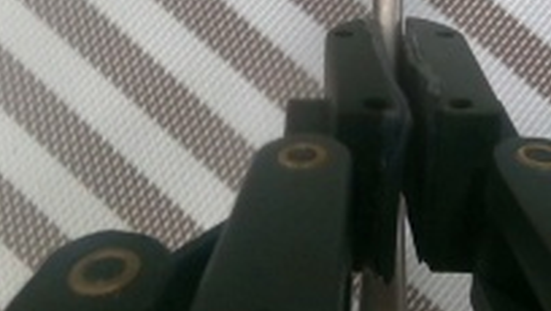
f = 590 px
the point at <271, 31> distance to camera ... 14.9 cm
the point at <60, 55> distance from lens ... 15.4 cm
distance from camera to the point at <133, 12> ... 15.3 cm
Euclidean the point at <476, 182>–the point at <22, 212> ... 11.3 cm
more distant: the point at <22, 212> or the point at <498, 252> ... the point at <22, 212>
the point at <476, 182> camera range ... 8.4 cm
